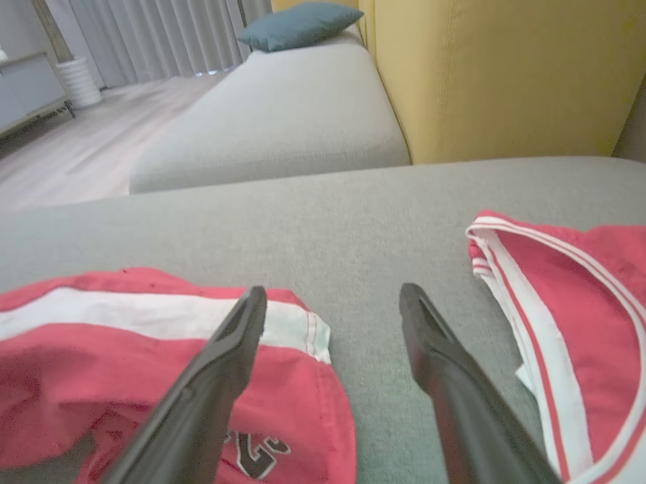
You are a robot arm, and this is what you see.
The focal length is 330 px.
Find the distance between the spot at x=58, y=327 and the camera.
Around 0.145 m.
Going by depth from the camera, is the spot at x=541, y=154 the nearer one relative to the spot at x=104, y=302? (Y/N)
N.
The spot at x=616, y=196 — depth?
Around 0.320 m.
how far away is the spot at x=616, y=196 from the spot at x=292, y=183
Around 0.350 m.
how far is it the spot at x=104, y=302 to the spot at x=58, y=327
Around 0.025 m.
